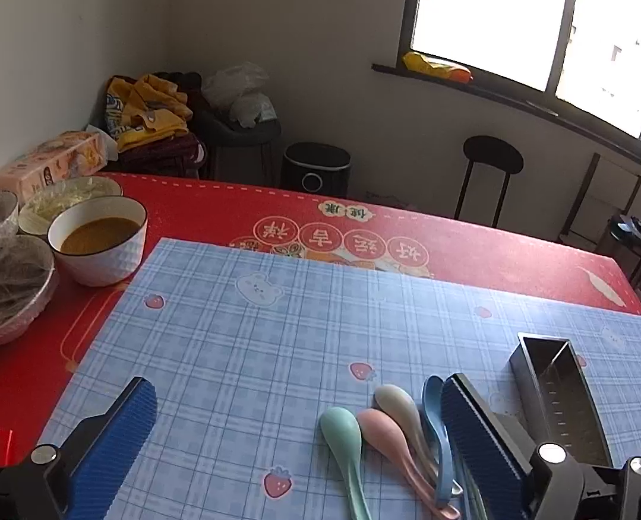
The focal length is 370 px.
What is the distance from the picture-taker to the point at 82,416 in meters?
0.284

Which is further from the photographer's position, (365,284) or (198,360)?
(365,284)

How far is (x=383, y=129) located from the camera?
1.279 meters

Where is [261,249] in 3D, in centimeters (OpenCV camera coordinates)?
(-8.8, -1.7, 54.2)

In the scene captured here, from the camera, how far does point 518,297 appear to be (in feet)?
1.754

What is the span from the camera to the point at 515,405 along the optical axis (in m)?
0.369

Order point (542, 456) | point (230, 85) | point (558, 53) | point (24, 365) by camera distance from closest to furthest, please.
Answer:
1. point (542, 456)
2. point (24, 365)
3. point (230, 85)
4. point (558, 53)

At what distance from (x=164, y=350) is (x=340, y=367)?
0.197 metres

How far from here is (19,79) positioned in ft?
1.650

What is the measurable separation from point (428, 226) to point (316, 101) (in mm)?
795

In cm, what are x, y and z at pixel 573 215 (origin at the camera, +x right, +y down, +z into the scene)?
(117.1, -21.4, 138.8)

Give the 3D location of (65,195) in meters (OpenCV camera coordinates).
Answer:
(-0.464, -0.126, 0.546)

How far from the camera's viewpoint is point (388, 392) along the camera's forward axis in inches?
14.05

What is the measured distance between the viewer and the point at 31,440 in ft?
0.800

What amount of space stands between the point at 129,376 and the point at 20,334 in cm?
16.2

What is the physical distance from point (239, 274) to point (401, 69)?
3.370 ft

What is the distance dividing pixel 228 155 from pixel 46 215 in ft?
2.778

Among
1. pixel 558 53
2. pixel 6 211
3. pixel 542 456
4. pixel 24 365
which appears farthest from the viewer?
pixel 558 53

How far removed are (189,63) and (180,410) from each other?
1268mm

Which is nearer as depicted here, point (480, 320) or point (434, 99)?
point (480, 320)

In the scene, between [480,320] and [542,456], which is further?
[480,320]

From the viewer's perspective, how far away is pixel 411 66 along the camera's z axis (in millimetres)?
1146

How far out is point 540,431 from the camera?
312 mm
